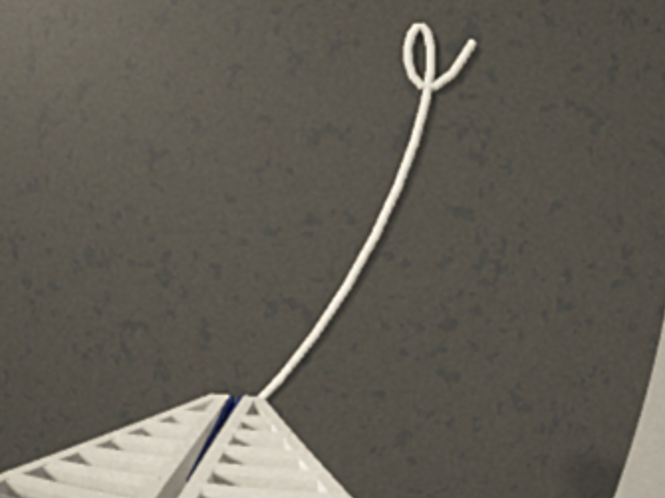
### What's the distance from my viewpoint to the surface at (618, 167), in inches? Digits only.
7.3

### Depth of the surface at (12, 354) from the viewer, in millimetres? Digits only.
221

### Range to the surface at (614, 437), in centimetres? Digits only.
21.0

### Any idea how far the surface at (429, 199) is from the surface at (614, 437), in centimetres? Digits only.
16.5

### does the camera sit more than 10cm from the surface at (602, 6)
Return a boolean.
true

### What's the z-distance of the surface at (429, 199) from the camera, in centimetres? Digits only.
19.3

